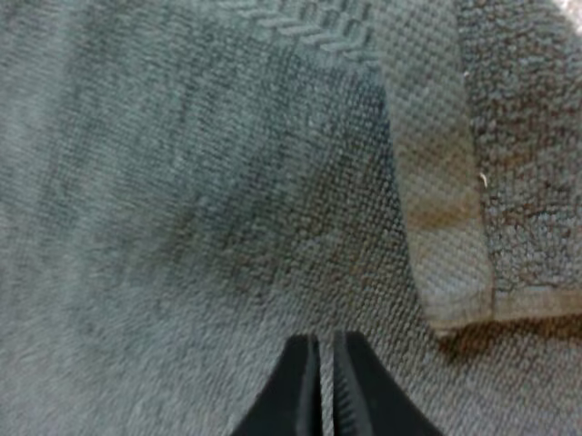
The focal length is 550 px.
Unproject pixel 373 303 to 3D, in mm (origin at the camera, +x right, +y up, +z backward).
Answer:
(21, -21, -152)

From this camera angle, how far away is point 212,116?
0.15m

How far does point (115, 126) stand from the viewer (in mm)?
158

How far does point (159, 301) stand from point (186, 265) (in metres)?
0.01

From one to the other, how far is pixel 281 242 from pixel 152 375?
0.196 feet

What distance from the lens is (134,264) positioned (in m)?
0.17

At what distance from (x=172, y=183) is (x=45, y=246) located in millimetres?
47

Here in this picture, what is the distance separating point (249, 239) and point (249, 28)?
0.185ft

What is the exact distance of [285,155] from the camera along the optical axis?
0.15 m

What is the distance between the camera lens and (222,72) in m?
0.15

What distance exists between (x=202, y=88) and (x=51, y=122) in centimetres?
4.7

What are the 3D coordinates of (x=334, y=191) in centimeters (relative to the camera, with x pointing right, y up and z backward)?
(1.0, 1.0, -14.8)

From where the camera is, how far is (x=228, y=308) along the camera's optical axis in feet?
0.53

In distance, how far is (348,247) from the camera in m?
0.15

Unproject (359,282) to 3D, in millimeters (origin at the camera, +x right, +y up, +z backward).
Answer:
(17, -15, -152)

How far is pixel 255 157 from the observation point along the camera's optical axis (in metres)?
0.15

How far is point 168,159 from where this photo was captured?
15.6cm

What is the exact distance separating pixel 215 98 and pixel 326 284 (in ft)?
0.19
